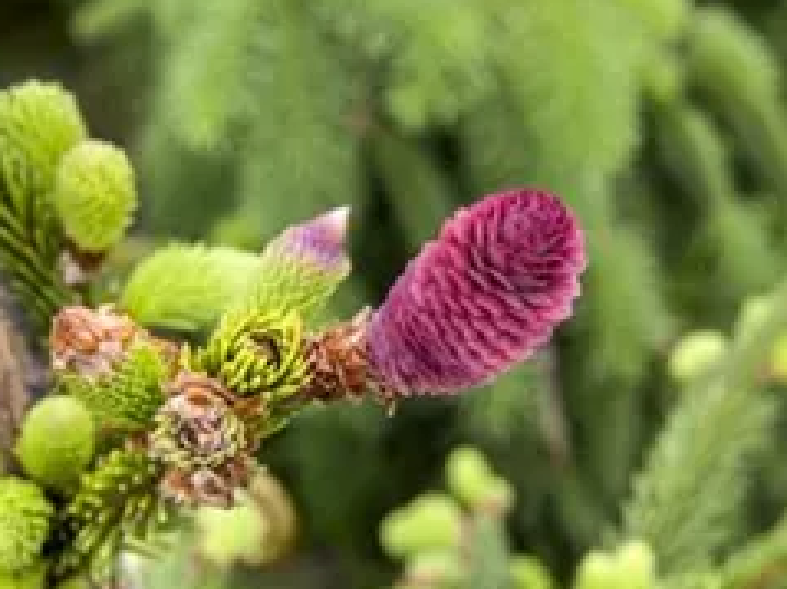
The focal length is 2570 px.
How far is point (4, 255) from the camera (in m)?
0.43
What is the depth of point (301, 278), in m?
0.38
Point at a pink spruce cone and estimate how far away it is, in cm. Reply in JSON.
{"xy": [479, 294], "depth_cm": 34.4}
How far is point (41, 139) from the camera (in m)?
0.43
